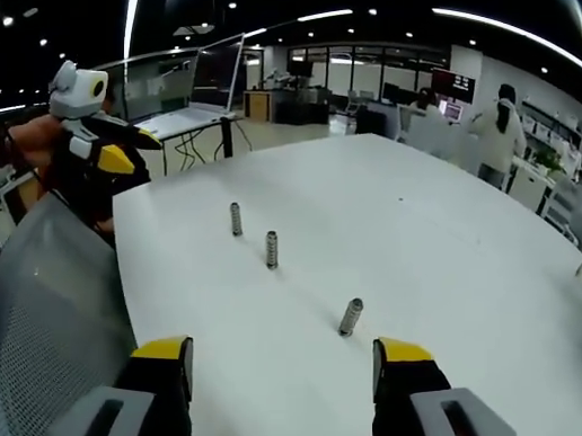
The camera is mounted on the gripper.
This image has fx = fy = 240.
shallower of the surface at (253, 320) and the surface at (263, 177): The surface at (253, 320)
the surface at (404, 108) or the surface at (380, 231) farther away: The surface at (404, 108)
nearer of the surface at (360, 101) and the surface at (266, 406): The surface at (266, 406)
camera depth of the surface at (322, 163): 708 mm
